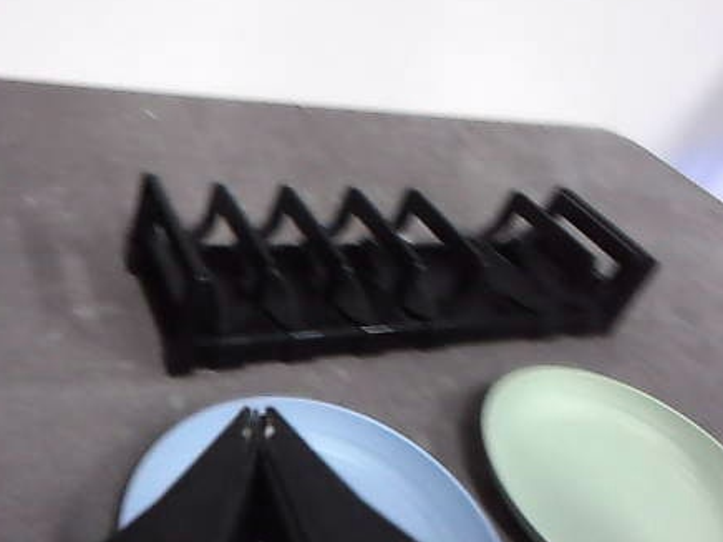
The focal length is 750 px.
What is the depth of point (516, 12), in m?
0.893
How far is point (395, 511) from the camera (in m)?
0.418
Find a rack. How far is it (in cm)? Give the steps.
Location: (380, 277)
Edges: (132, 274), (638, 290)
Size in pixels = sqrt((638 - 132)^2 + (290 - 274)^2) = 506 px
Real size ≈ 40.4 cm
Depth = focal length * real size / size in pixels = 750 * 40.4 / 506 = 59.9 cm
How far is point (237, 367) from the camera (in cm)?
48.5
